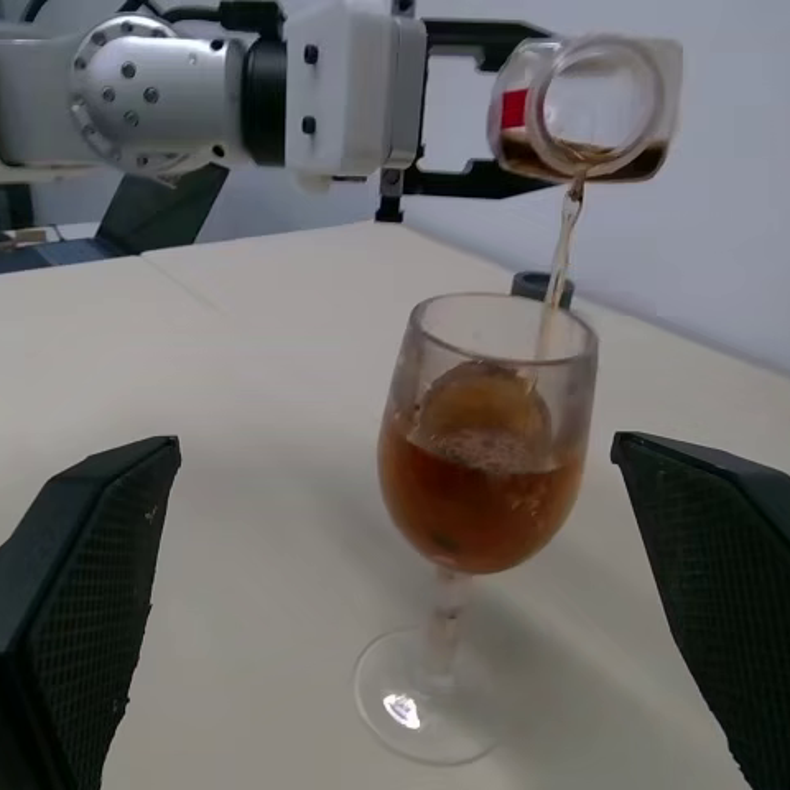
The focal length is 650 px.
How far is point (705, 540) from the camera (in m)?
0.079
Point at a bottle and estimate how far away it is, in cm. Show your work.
Position in the image: (558, 83)
Opposite edges: (489, 108), (677, 108)
Size in pixels = 677 - 489 = 188 px
Physical size ~ 5.7 cm
Depth = focal length * physical size / size in pixels = 650 * 5.7 / 188 = 19.7 cm
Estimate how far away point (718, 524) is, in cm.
7.7
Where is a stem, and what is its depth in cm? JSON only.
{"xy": [451, 585], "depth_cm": 26.4}
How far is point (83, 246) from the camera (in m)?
1.215
